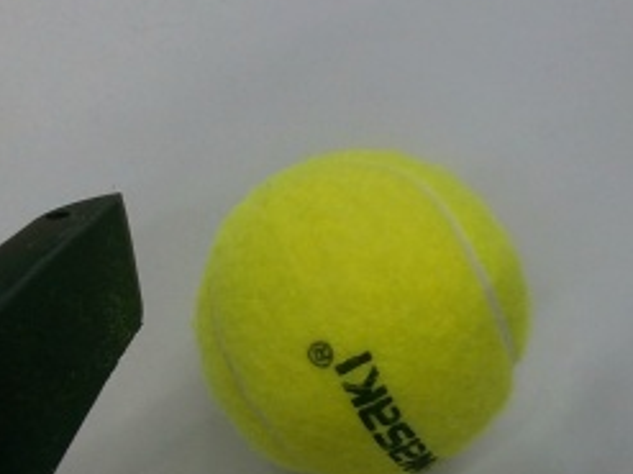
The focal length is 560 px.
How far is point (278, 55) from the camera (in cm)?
18.1
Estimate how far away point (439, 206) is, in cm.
9.5
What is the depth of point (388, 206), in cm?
9.2
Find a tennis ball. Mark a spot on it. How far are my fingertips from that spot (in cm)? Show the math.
Where the fingertips would meet: pixel (382, 242), depth ~ 10.8 cm
Tennis ball: pixel (365, 298), depth ~ 8.5 cm
Ahead = object depth - fingertip depth = 8.5 - 10.8 = -2.3 cm
Right of the fingertips ~ -0.4 cm
Down from the fingertips ~ 1.0 cm
Straight-line distance = sqrt(ahead**2 + right**2 + down**2) = sqrt((-2.3)**2 + (-0.4)**2 + 1.0**2) = 2.5 cm
